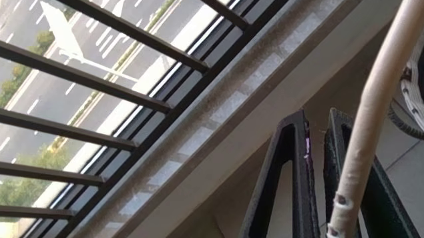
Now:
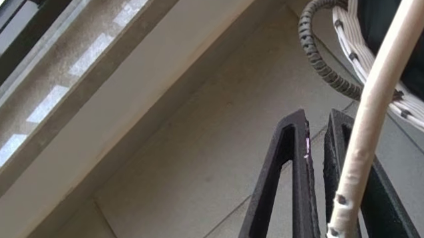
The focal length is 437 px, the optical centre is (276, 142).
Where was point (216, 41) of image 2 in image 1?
[313, 96]
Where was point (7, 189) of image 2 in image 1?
[163, 199]
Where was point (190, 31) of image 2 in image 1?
[296, 90]
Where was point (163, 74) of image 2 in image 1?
[274, 120]
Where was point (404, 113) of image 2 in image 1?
out of view
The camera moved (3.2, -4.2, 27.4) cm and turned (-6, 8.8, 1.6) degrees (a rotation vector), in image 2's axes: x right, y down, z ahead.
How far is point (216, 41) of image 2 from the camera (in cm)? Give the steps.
In image 1: (313, 96)
Lens distortion: small
With the camera's turn undone = (313, 96) rotated by (6, -8.8, -1.6) degrees = (244, 49)
Parallax in x = 244 - 216 = 28 px
Pixels from centre = 244 - 276 = -32 px
Depth = (focal length * move right - pixels from centre * move ahead) / parallax = (437 * 3.2 - (-32) * 27.4) / 28 = (1398.4 - (-876.8)) / 28 = 2275.2 / 28 = 81.3 cm
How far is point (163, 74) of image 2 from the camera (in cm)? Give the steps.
In image 1: (274, 120)
Lens distortion: small
With the camera's turn undone = (274, 120) rotated by (6, -8.8, -1.6) degrees = (205, 74)
Parallax in x = 205 - 163 = 42 px
Pixels from centre = 205 - 276 = -71 px
Depth = (focal length * move right - pixels from centre * move ahead) / parallax = (437 * 3.2 - (-71) * 27.4) / 42 = (1398.4 - (-1945.4)) / 42 = 3343.8 / 42 = 79.6 cm
